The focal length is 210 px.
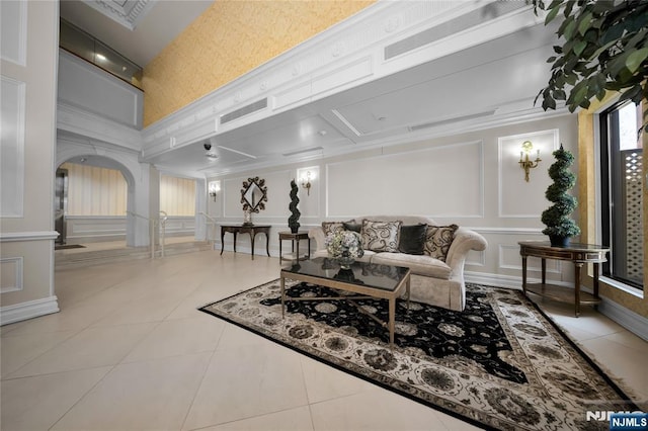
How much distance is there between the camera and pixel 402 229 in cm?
341

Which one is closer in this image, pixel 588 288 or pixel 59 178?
pixel 588 288

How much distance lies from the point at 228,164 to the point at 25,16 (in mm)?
3838

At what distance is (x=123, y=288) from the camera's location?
292 centimetres

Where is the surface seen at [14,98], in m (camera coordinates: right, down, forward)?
(-3.00, -1.14, 2.07)

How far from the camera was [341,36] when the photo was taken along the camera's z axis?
92.7 inches

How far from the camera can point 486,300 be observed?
8.43 feet

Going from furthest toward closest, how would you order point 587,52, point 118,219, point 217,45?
point 118,219, point 217,45, point 587,52

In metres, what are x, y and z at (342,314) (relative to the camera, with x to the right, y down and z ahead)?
(0.19, 1.01, 2.17)

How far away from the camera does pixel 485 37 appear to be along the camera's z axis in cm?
172

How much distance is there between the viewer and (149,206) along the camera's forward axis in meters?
5.72

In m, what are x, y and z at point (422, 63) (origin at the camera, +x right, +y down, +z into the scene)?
(0.91, -1.40, 1.96)

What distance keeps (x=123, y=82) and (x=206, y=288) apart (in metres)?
5.28

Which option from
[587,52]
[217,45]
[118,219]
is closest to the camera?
[587,52]

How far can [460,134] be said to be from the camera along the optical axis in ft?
11.2

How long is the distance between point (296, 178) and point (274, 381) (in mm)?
4385

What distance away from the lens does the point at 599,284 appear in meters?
2.33

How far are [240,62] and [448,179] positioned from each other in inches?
147

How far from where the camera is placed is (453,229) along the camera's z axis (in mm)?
3010

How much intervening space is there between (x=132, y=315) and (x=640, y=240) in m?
5.16

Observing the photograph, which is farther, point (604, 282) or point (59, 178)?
point (59, 178)

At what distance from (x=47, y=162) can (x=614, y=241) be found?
20.3ft

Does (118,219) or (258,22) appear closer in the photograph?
(258,22)
